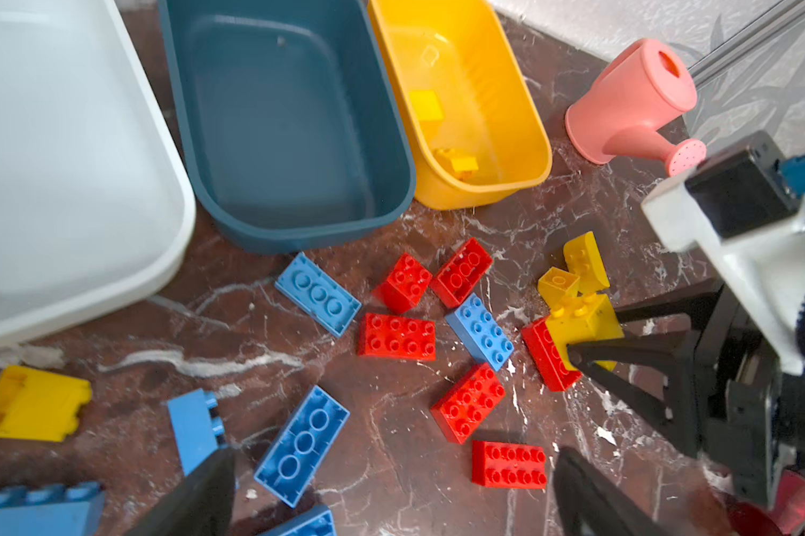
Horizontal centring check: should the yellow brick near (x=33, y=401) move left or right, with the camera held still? Right
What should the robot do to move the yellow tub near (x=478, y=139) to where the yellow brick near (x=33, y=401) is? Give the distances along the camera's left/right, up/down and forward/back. Left: 29.6 centimetres, down: 21.1 centimetres, back: 24.1 centimetres
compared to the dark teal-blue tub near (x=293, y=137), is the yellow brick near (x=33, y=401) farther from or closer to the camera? Closer
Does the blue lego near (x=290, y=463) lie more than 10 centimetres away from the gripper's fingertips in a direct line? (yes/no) Yes
